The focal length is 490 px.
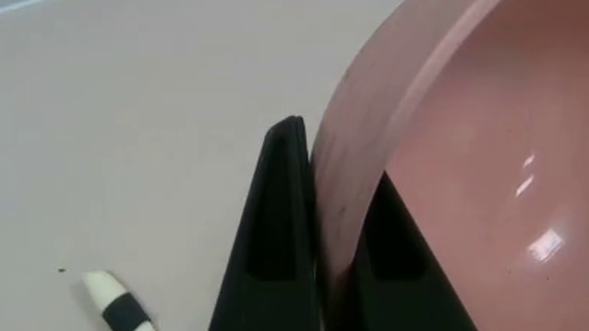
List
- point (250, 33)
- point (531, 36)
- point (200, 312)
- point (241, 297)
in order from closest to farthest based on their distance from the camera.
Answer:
point (241, 297)
point (531, 36)
point (200, 312)
point (250, 33)

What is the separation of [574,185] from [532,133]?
0.02 metres

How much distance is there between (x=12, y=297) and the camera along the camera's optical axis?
34.7cm

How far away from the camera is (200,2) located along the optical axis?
0.61 meters

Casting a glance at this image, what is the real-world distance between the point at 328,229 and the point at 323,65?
19.46 inches

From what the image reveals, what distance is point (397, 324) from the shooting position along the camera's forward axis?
0.07 metres

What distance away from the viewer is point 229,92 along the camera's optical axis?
1.689 ft

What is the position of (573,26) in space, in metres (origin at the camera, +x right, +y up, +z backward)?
(0.079, 0.039, -0.140)

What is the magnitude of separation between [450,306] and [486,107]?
0.09 meters

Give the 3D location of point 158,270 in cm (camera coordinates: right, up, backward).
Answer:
(-10.5, -8.0, -37.3)

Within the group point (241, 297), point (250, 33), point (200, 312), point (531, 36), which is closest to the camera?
point (241, 297)

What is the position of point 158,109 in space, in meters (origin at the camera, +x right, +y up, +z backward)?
(-0.137, 0.056, -0.488)

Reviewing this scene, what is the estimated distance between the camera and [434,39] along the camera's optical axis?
0.08m

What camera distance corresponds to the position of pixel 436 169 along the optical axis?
0.15m

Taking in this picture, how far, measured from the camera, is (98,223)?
0.40 metres

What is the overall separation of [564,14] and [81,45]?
0.51 metres

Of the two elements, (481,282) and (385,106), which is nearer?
(385,106)

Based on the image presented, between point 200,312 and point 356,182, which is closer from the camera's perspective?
point 356,182

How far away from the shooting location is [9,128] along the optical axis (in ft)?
1.48

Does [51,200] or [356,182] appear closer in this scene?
[356,182]

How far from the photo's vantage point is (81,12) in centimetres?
55.7

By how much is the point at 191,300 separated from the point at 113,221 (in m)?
0.10

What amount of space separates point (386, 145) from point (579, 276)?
0.397ft
